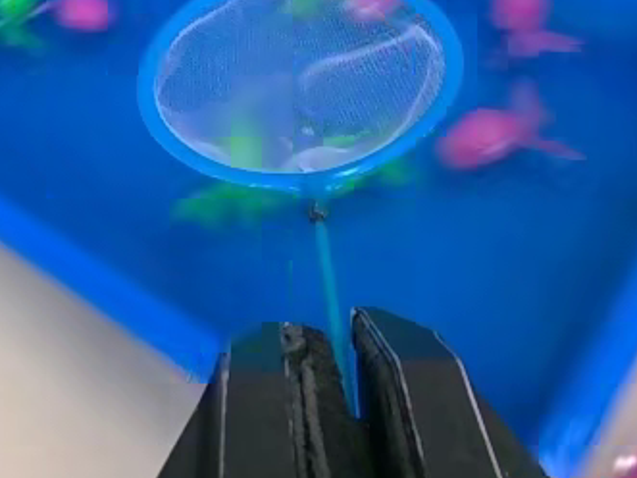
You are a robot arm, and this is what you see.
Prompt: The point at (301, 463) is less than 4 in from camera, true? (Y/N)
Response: Y

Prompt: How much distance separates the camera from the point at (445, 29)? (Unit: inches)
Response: 6.7 in

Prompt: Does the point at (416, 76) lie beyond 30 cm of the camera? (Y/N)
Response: N

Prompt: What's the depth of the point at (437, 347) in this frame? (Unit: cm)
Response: 7.6 cm

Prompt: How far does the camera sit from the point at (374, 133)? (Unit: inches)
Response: 7.2 in

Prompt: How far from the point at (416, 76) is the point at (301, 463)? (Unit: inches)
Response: 5.1 in

